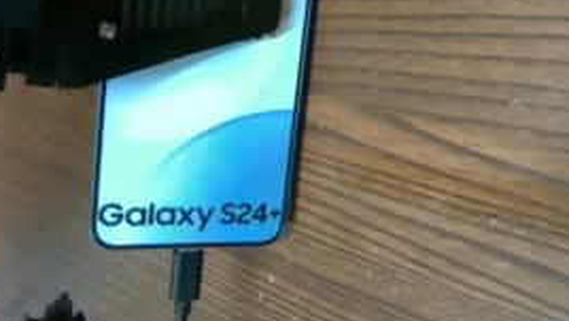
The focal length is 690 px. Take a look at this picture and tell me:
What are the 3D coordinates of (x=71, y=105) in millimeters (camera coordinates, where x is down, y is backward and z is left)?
(-31, -397, 116)

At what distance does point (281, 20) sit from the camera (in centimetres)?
26.7

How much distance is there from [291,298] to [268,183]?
54 millimetres

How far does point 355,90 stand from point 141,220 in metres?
0.096

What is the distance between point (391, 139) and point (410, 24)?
0.044 metres

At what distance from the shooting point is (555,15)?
0.209 m

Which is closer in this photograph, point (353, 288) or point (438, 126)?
point (438, 126)

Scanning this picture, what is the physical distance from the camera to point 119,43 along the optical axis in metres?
0.229

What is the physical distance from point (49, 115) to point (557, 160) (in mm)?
298

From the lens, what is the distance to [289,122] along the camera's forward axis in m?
0.280

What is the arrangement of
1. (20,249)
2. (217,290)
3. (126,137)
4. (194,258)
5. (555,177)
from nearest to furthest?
(555,177) → (126,137) → (194,258) → (217,290) → (20,249)

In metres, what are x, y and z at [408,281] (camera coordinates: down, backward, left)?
(0.045, -0.262, -0.048)

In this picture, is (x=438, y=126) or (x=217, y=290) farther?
(x=217, y=290)

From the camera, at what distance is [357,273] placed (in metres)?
0.277

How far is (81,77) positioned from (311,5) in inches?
3.62

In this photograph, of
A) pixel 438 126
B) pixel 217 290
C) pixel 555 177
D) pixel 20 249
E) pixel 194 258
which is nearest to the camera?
pixel 555 177

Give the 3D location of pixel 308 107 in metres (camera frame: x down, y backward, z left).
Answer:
(-0.022, -0.283, -0.011)

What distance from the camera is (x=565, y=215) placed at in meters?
0.216

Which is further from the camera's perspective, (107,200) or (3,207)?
(3,207)

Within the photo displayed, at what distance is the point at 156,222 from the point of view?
27.6 centimetres

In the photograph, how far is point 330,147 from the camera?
278 millimetres

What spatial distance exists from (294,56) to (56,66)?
9.0 cm

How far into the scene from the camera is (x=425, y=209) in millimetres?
252
